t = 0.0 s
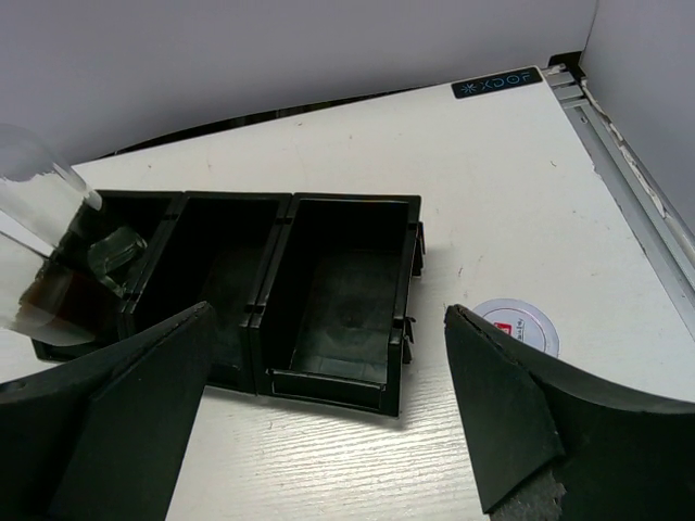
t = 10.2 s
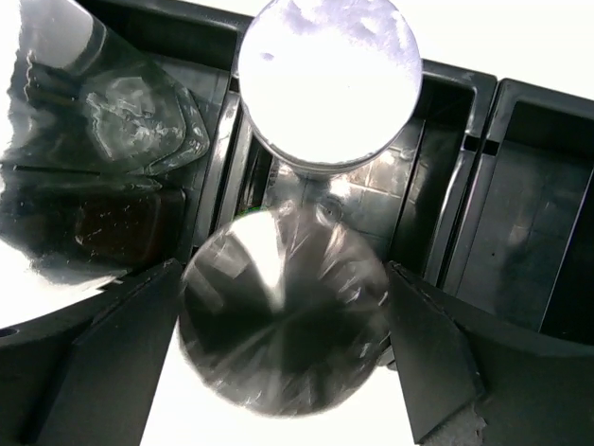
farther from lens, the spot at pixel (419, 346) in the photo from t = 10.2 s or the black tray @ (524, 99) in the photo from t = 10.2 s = the black tray @ (524, 99) in the photo from t = 10.2 s
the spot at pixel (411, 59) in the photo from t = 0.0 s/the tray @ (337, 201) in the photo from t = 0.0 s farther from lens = the spot at pixel (411, 59) in the photo from t = 0.0 s
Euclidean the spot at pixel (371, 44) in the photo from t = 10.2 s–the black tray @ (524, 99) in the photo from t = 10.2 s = 11 cm
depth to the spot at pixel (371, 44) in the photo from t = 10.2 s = 11 cm
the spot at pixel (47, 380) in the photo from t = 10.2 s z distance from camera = 7 cm
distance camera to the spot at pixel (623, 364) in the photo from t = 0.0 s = 34 cm
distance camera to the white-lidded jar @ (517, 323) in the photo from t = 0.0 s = 27 cm
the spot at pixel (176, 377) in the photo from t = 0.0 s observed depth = 12 cm
